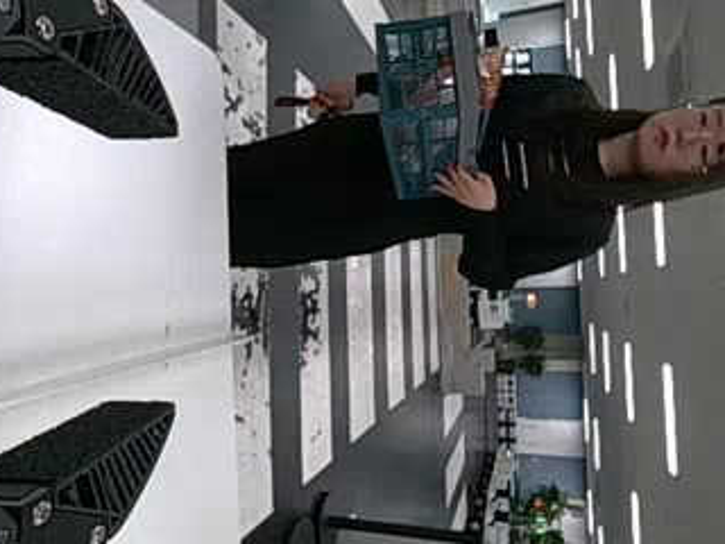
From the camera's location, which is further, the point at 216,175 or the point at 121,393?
the point at 216,175

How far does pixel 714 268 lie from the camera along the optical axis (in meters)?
4.224

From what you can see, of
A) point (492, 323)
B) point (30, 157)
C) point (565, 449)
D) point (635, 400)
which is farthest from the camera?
point (565, 449)

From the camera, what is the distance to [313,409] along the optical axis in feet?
9.058

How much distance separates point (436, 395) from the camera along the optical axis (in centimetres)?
622.5

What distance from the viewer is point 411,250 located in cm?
517.6

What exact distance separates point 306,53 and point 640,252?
19.336ft

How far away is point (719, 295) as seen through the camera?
413.3 cm

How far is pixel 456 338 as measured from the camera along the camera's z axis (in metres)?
7.167

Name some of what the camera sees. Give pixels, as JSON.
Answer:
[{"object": "basket", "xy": [399, 141]}]

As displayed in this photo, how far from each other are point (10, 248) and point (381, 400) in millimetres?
3734

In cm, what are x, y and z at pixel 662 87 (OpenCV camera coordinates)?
(334.8, -206.5, 546.4)

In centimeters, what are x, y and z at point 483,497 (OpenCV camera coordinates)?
(231.4, 430.6, 938.5)

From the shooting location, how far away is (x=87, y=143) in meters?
0.513

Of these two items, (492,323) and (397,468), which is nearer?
(397,468)

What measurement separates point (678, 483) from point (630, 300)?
290.3 cm

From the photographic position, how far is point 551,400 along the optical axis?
1324.5cm

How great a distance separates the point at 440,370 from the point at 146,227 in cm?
635.4
